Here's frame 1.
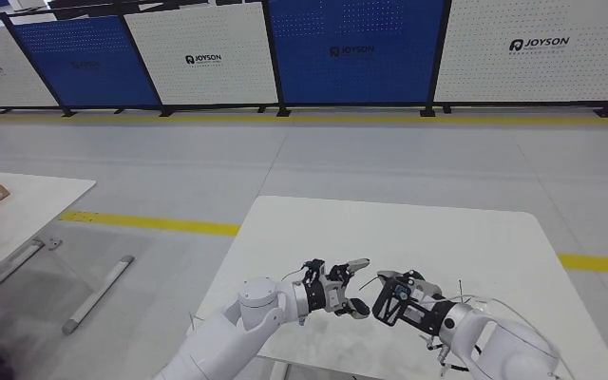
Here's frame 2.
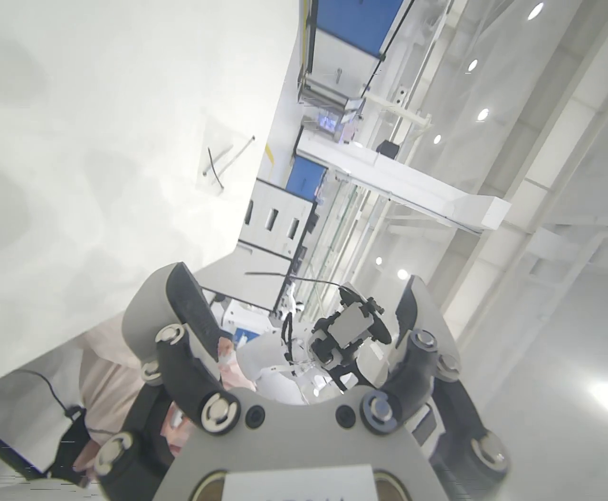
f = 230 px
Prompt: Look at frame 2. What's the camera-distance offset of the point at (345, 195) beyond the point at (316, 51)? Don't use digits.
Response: Nine feet.

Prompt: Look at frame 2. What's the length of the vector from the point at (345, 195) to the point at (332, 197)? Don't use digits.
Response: One foot.

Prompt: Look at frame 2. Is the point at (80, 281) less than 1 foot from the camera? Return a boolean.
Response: True

